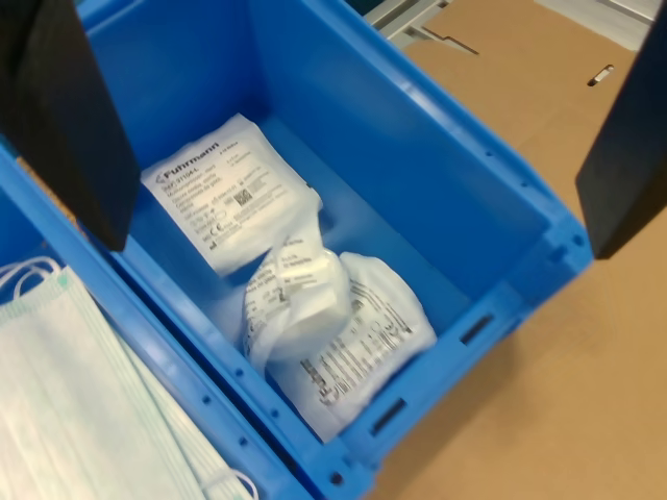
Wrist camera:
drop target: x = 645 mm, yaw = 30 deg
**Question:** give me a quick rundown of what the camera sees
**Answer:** Two blue plastic bins sit side by side, with a brown cardboard-like surface to the right. The middle bin holds a few white printed medical-looking packets, and the one at left has pale face masks in it. Dark gripper fingers show at the left and right edges.

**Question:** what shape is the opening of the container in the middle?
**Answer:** Roughly rectangular

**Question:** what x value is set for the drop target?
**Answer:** The drop target x is 645 mm.

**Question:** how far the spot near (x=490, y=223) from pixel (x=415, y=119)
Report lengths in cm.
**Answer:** 6.0 centimetres

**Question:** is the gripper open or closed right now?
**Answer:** It's open, with a wide gap between the two dark fingers.

